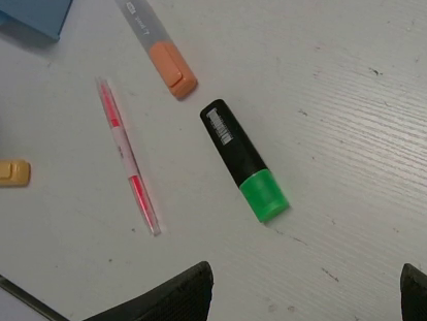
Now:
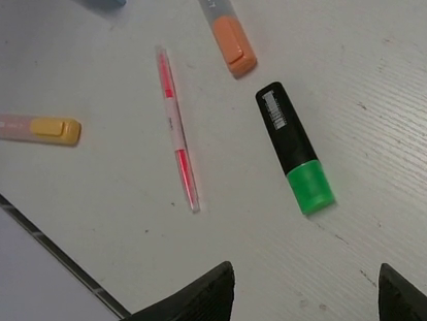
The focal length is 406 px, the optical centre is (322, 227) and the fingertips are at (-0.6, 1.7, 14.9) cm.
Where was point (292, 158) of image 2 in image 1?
[242, 170]
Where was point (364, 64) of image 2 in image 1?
[299, 72]
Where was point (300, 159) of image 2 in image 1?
[250, 170]
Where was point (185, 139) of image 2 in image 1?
[137, 165]
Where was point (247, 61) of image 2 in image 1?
[187, 82]
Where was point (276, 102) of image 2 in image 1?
[221, 119]
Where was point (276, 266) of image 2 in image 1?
[242, 276]
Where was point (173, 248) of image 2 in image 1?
[139, 273]
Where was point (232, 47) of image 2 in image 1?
[171, 71]
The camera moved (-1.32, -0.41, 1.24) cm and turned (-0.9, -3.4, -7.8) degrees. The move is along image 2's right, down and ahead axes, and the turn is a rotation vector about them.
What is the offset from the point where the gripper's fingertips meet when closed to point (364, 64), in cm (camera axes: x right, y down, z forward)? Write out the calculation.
Match in image 1: (299, 72)
Lens distortion: small
With the camera's turn undone = (299, 72) rotated by (0.9, 3.4, 7.8) degrees = (345, 65)
Shift in x = 345 - 364 = -19 px
Pixels from centre = 345 - 322 = 23 px
Depth = (focal length × move right - pixels from centre × move ahead) / shift = (406 × (-1.32) - 23 × 1.24) / (-19) = (-535.92 - 28.52) / (-19) = -564.44 / (-19) = 29.7 cm
Right of the camera = (x - centre x) × depth / focal length = (364 - 322) × 29.7 / 406 = 3.1 cm
Down from the camera = (y - centre y) × depth / focal length = (64 - 227) × 29.7 / 406 = -11.9 cm
Offset = (right, down, depth) - fingertips = (3.1, -11.9, 29.7) - (-0.6, 1.7, 14.9) = (3.7, -13.6, 14.8) cm
Between the fingers? no
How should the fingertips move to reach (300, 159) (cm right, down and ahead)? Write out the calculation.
Match in image 1: (250, 170)
Lens distortion: small
With the camera's turn undone = (250, 170) rotated by (0.9, 3.4, 7.8) degrees = (283, 156)
Shift in x = 283 - 300 = -17 px
Pixels from centre = 283 - 322 = -39 px
Depth = (focal length × move right - pixels from centre × move ahead) / shift = (406 × (-1.32) - (-39) × 1.24) / (-17) = (-535.92 - (-48.36)) / (-17) = -487.56 / (-17) = 28.7 cm
Right of the camera = (x - centre x) × depth / focal length = (300 - 322) × 28.7 / 406 = -1.6 cm
Down from the camera = (y - centre y) × depth / focal length = (159 - 227) × 28.7 / 406 = -4.8 cm
Offset = (right, down, depth) - fingertips = (-1.6, -4.8, 28.7) - (-0.6, 1.7, 14.9) = (-1.0, -6.5, 13.8) cm
Between the fingers? no
